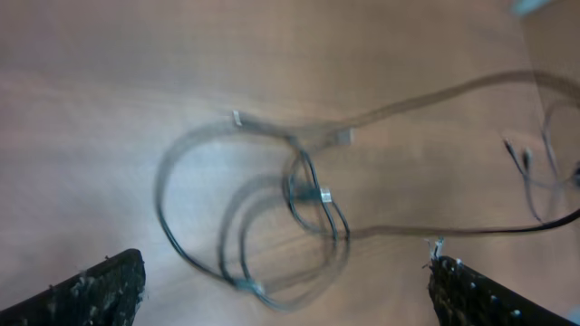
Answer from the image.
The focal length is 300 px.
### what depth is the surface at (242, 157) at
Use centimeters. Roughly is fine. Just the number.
35

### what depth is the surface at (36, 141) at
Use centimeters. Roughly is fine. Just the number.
26

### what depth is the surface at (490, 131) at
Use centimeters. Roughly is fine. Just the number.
64

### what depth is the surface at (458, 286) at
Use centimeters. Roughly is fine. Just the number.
8

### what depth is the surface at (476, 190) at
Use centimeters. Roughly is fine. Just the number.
57

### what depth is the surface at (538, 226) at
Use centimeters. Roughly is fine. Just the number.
66

